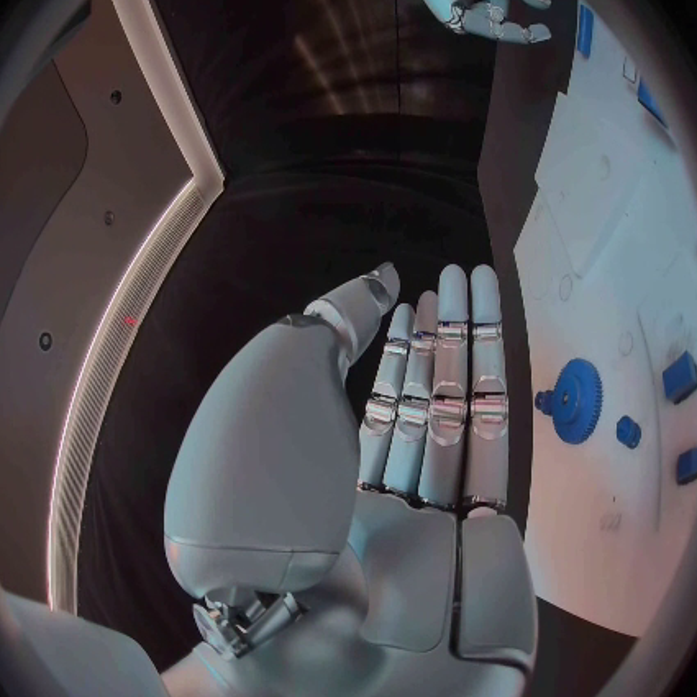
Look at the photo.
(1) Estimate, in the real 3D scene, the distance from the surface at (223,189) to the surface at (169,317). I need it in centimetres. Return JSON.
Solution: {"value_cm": 92.1}
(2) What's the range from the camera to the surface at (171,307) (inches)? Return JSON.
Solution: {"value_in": 40.8}
